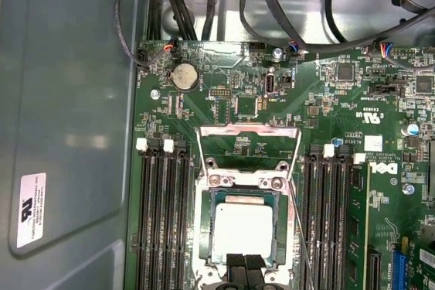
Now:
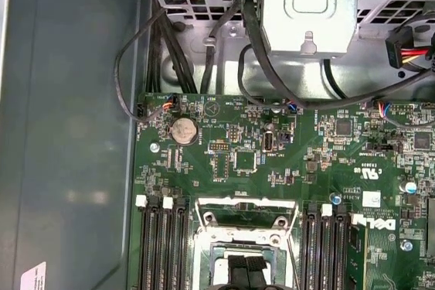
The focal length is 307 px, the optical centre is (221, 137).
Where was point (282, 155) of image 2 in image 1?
[283, 100]
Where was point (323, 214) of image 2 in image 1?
[325, 155]
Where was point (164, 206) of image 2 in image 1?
[165, 150]
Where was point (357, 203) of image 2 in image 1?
[359, 148]
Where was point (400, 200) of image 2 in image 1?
[402, 144]
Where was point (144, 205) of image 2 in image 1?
[144, 149]
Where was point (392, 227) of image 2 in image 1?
[394, 171]
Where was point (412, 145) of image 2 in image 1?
[414, 89]
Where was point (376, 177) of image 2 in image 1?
[378, 121]
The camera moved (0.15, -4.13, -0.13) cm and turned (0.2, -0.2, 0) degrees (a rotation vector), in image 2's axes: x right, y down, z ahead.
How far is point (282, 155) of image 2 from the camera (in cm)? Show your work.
In image 1: (283, 100)
Lens distortion: small
Without the rotation = (283, 100) rotated by (-0.2, 0.2, 0) degrees = (284, 101)
Shift in y = 101 − 155 = -54 px
Pixels from centre = 101 − 137 = -36 px
Depth = (focal length × move down − pixels from centre × move ahead) / shift = (307 × (-4.13) − (-36) × (-0.13)) / (-54) = (-1267.91 − 4.68) / (-54) = -1272.59 / (-54) = 23.6 cm
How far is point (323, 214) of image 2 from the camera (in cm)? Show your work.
In image 1: (325, 155)
Lens distortion: small
Without the rotation = (325, 155) rotated by (-0.2, 0.2, 0) degrees = (326, 156)
Shift in y = 156 − 214 = -58 px
Pixels from centre = 156 − 137 = 19 px
Depth = (focal length × move down − pixels from centre × move ahead) / shift = (307 × (-4.13) − 19 × (-0.13)) / (-58) = (-1267.91 − (-2.47)) / (-58) = -1265.44 / (-58) = 21.8 cm
